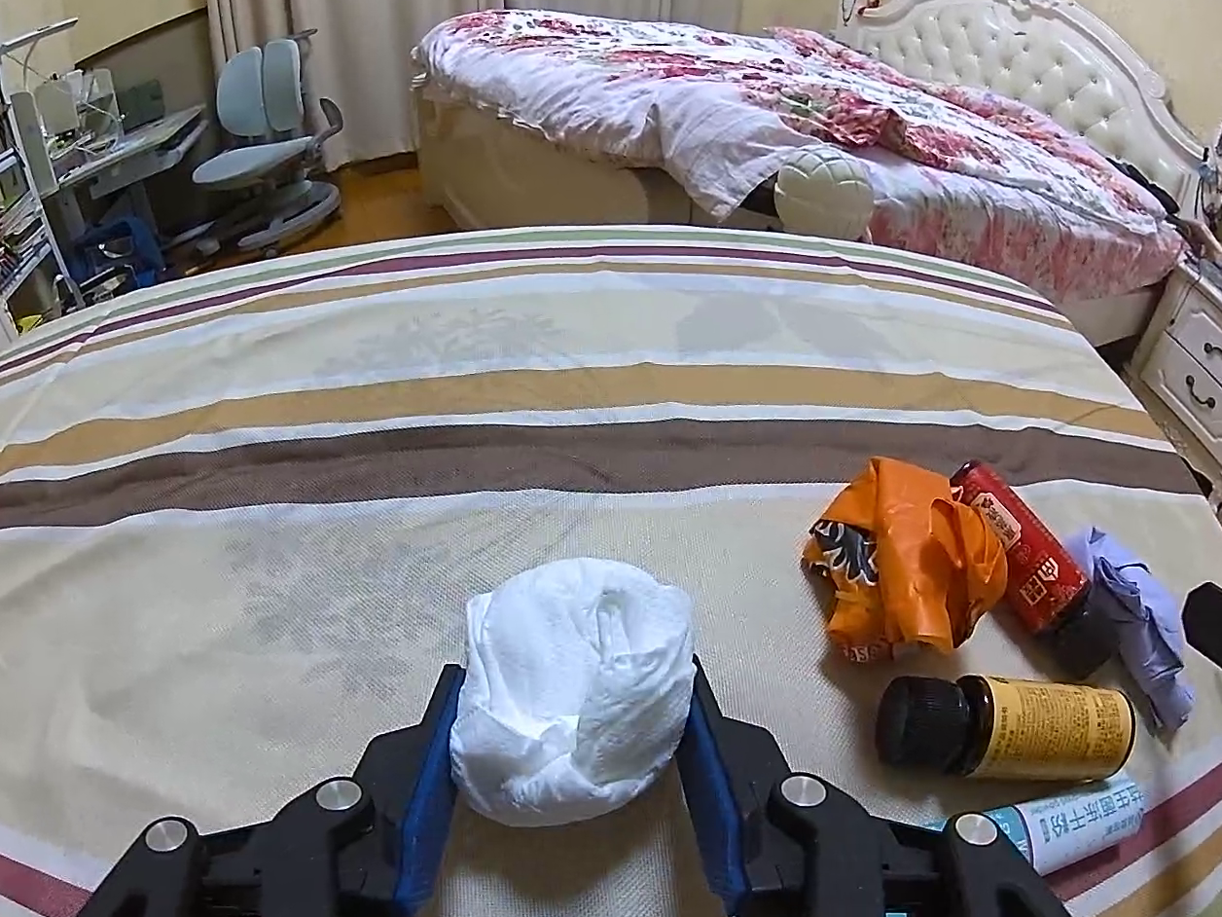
Input: The white paper ball: how wide (cm)?
Output: 3.9
Input: When you look at this picture and think about how far things are from the camera, which would you say is nearer, the orange bag or the red bottle seen at (1019, 549)?
Output: orange bag
Input: Can you tell how far the yellow bottle seen at (1008, 725) is from the camera (cm)?
Output: 9.7
